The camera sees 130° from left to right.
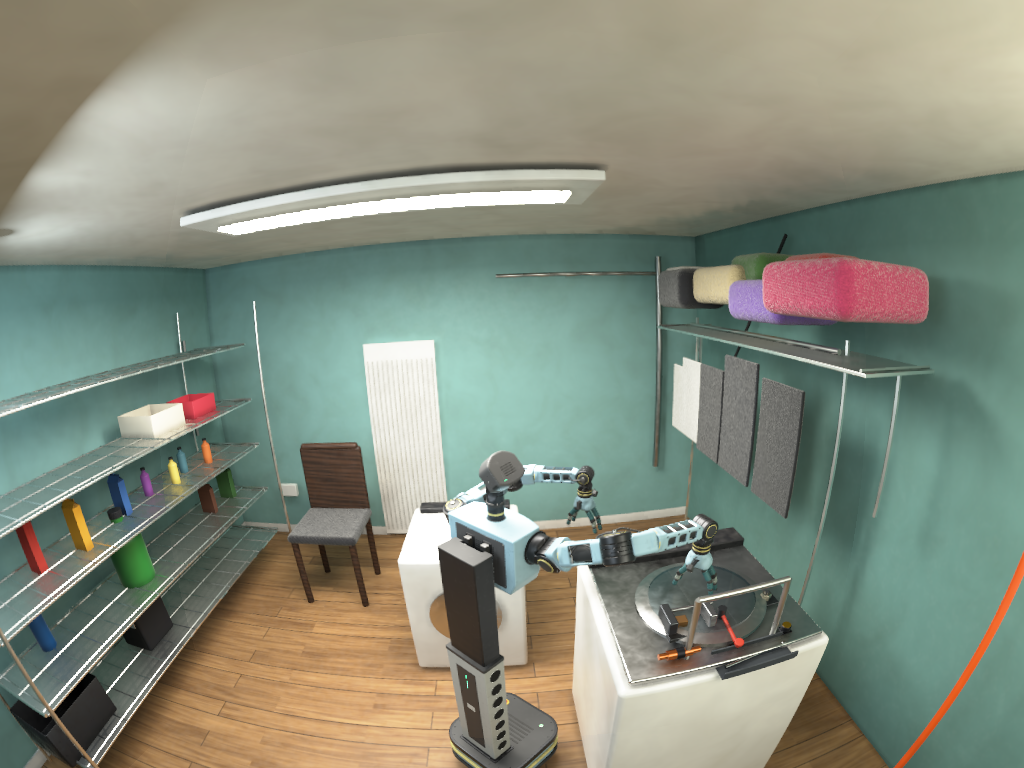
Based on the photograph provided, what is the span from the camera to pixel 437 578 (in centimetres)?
225.3

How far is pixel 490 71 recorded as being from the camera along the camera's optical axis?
2.745ft

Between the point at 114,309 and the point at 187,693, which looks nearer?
the point at 187,693

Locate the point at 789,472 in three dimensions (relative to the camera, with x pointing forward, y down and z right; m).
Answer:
(1.778, 0.407, 1.276)

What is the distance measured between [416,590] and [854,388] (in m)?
2.585

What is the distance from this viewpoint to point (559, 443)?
4.004 meters

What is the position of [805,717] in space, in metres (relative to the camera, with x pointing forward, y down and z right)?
(1.621, 1.834, 1.614)

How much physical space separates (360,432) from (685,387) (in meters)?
2.771

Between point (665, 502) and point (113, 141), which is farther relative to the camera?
point (665, 502)

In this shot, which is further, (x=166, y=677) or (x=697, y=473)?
(x=697, y=473)

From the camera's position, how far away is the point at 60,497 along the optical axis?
126.7cm

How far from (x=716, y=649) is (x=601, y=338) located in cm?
290.3

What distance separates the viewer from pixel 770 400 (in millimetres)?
1943

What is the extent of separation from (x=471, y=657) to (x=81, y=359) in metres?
2.994

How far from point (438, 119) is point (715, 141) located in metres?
0.896

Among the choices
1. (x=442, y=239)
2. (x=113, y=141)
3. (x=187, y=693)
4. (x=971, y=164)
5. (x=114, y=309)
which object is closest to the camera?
(x=113, y=141)

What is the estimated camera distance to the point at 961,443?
1.159 meters

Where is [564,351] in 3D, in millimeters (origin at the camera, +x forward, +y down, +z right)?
(3847, -279, 451)

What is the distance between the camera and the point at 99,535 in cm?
165.2

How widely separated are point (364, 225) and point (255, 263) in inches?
65.43

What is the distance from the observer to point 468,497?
1.697 metres

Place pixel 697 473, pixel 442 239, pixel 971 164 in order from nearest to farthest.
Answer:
pixel 971 164
pixel 442 239
pixel 697 473

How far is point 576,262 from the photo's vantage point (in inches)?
145.84
